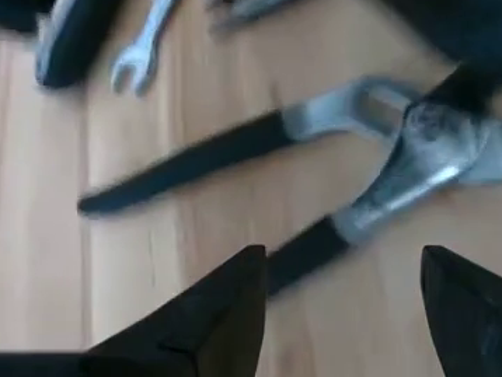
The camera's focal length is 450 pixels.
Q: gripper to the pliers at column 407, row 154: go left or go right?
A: Right.
